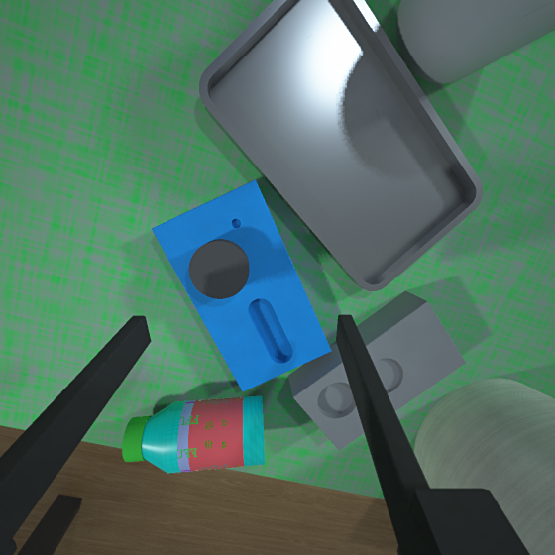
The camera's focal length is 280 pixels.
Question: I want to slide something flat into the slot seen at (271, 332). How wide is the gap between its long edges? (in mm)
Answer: 18

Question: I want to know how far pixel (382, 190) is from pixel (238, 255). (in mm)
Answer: 119

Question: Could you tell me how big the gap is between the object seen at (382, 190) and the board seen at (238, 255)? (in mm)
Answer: 7

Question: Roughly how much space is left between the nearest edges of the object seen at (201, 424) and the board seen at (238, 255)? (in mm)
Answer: 6

